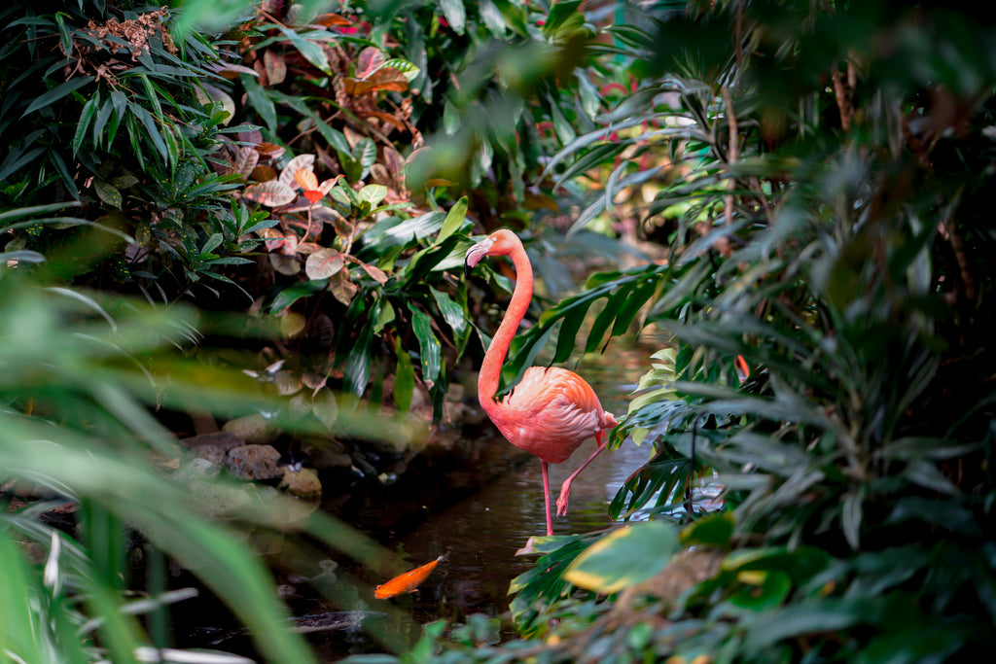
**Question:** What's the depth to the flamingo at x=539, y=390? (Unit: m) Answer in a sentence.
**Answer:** The flamingo at x=539, y=390 appears at a camera distance of 4.57 meters.

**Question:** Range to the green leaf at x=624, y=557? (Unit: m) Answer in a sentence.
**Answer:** Relative to the camera, the green leaf at x=624, y=557 sits at a depth of 2.48 meters.

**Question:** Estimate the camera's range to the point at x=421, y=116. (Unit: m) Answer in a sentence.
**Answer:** The distance from the camera to the point at x=421, y=116 is 6.60 meters.

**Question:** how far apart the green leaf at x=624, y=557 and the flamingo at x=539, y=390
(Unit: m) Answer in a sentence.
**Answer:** The green leaf at x=624, y=557 and the flamingo at x=539, y=390 are 2.11 meters apart.

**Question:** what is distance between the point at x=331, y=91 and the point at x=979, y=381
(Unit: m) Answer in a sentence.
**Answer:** Measured point to point, the point at x=331, y=91 and the point at x=979, y=381 are 4.34 meters apart.

